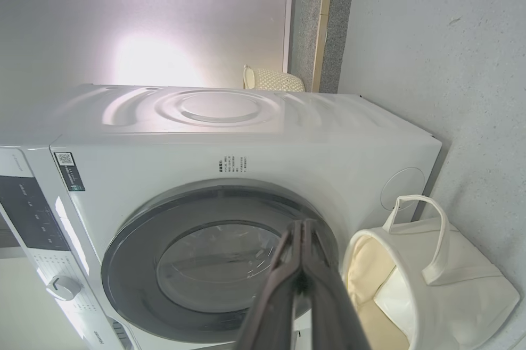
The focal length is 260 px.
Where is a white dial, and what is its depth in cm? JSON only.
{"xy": [64, 288], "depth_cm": 48.6}
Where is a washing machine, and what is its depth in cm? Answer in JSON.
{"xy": [151, 181], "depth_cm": 43.9}
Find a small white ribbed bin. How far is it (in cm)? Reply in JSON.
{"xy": [435, 298], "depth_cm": 39.5}
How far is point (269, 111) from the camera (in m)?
0.579
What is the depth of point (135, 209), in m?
0.457
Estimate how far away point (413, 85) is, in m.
0.689
